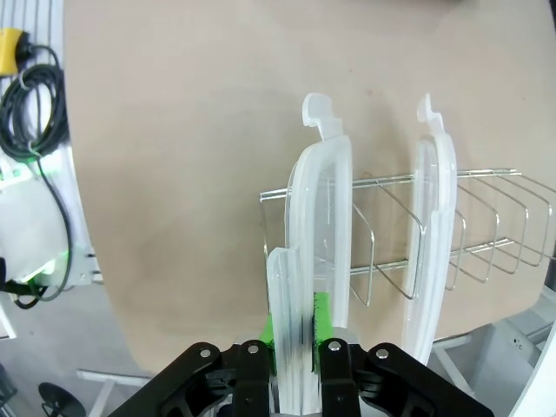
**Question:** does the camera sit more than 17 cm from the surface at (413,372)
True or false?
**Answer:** false

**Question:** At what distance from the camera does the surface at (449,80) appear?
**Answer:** about 26.5 cm

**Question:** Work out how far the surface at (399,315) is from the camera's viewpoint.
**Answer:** about 33.7 cm

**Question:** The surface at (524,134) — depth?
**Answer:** about 28.4 cm

